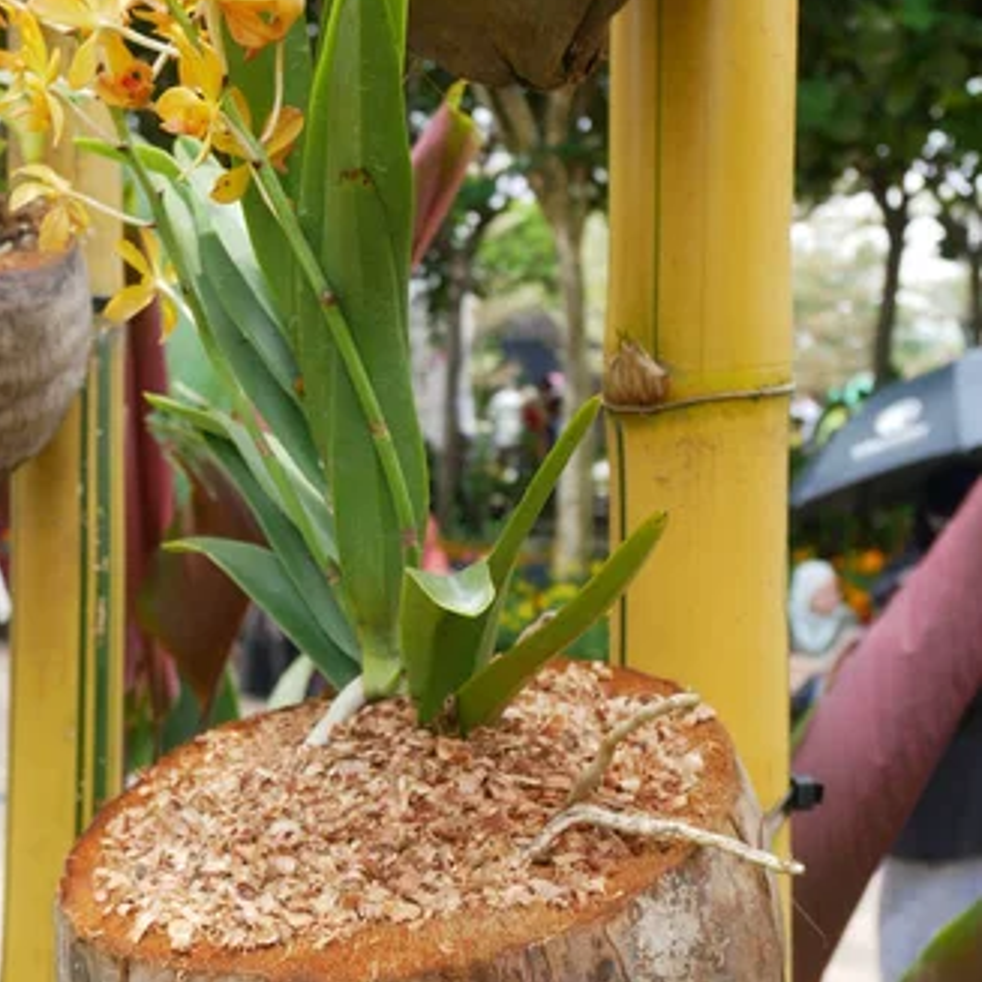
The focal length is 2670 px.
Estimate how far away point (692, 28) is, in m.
0.839
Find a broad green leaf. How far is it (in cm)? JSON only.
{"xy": [367, 310], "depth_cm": 71.4}
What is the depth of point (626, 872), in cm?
66.9
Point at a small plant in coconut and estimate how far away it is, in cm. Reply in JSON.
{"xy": [460, 803], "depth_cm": 71.0}
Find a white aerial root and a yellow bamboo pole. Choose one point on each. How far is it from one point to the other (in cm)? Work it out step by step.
White aerial root: at (641, 818), depth ≈ 67.0 cm
Yellow bamboo pole: at (716, 409), depth ≈ 86.0 cm
Difference in the image plane ≈ 12.0 cm
Depth difference = 86.0 - 67.0 = 19.0 cm
Total distance = √(difference in the image plane² + depth difference²) = √(12.0² + 19.0²) = 22.5 cm
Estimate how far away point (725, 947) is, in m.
0.670
